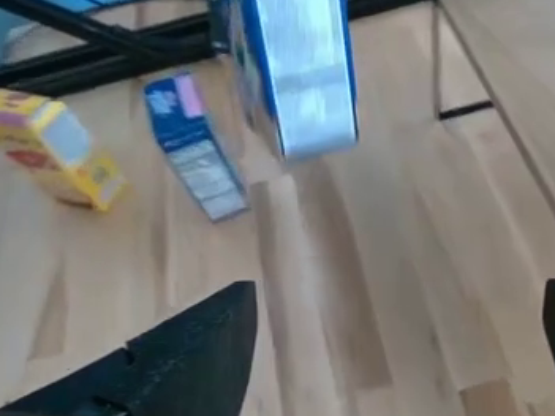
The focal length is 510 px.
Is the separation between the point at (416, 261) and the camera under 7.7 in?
No.
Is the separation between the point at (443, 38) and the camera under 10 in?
No.
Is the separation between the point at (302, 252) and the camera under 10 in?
No.
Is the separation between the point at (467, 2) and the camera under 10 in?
No.
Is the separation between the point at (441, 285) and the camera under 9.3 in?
No.
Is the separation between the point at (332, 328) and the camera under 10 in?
No.
